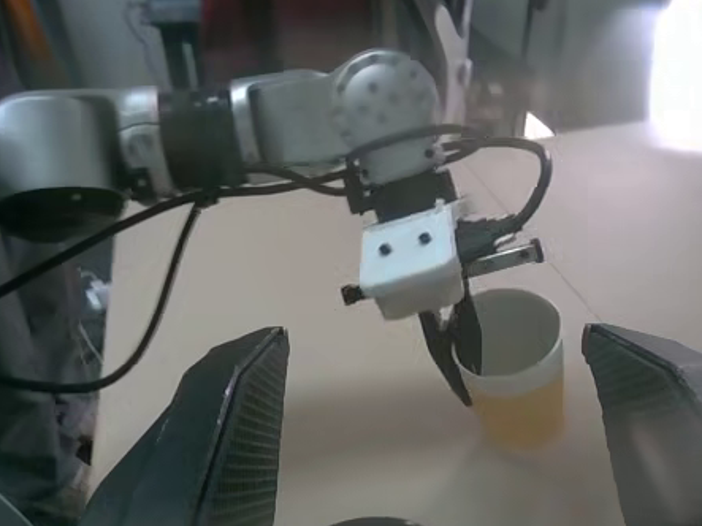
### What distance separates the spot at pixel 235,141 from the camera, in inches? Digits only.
13.7

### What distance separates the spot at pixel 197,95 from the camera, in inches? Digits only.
13.9

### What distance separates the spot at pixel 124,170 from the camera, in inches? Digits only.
14.2

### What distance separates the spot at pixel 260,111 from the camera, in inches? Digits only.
13.6

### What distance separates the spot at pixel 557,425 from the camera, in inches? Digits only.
15.3

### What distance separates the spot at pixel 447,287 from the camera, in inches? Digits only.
11.0

